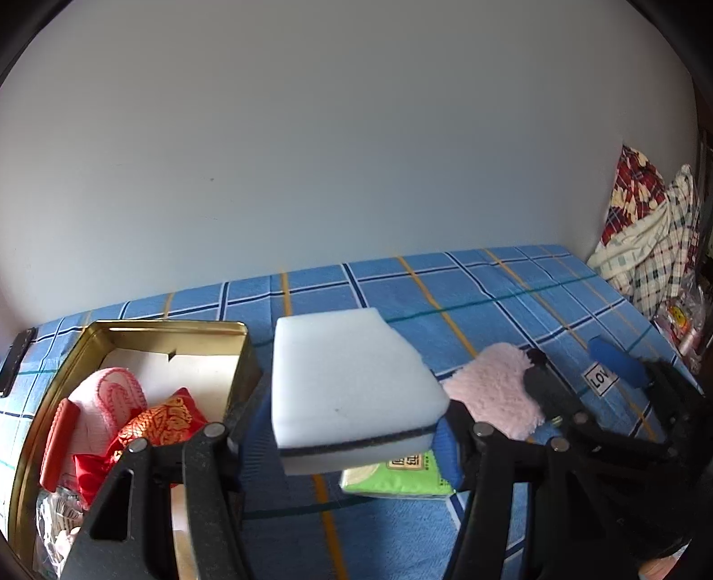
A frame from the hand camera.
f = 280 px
Prompt: What's the camera's distance to the red embroidered pouch located at column 163, row 421? (in metres)
Response: 0.120 m

Prompt: Not the pixel distance, the real one: how far is the red embroidered pouch located at column 163, row 421 from the green tissue pack located at column 401, row 476? (in metres)
Response: 0.146 m

Prompt: How far are the white sponge block located at column 347, row 381 and the gold tin located at column 176, row 329 from each other? (in metres)
Response: 0.196 m

Prompt: Please compare the spot at column 242, row 184 and the green tissue pack located at column 401, row 476 and say which is nearer to the camera.
Response: The green tissue pack located at column 401, row 476

Prompt: how much behind the white sponge block located at column 347, row 381 is the gold tin located at column 176, row 329
(in metres)
Response: 0.116 m

Prompt: From this vantage point, how far off is the spot at column 361, row 148? (in metres)
Response: 0.302 m

Prompt: distance from the spot at column 294, row 333 to the spot at column 242, row 184? (in metres)
Response: 0.241 m

Prompt: camera to the spot at column 294, row 333 distance pls
(in metres)
Response: 0.124 m

